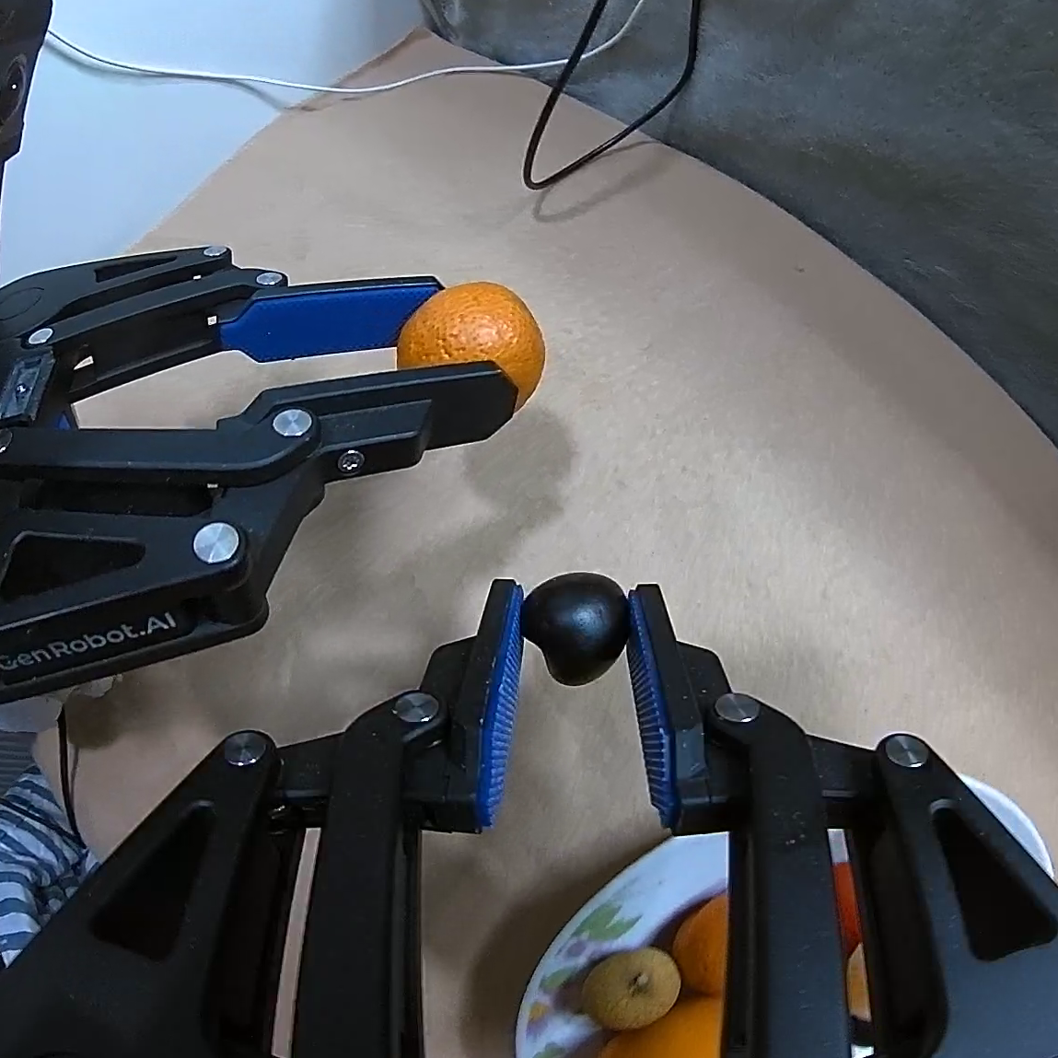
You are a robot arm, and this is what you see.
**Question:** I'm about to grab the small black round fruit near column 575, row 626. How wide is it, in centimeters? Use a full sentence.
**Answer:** Measured across, the small black round fruit near column 575, row 626 comes to 2.1 cm.

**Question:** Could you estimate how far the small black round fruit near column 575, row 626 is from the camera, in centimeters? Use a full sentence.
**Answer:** The small black round fruit near column 575, row 626 lies at roughly 10.9 cm from the camera.

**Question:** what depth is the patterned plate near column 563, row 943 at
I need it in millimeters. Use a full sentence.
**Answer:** Seen from the camera, the patterned plate near column 563, row 943 lies at a depth of 112 mm.

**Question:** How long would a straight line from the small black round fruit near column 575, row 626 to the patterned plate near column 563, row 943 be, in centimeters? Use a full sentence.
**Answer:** The estimated distance from the patterned plate near column 563, row 943 to the small black round fruit near column 575, row 626 is 9.8 cm.

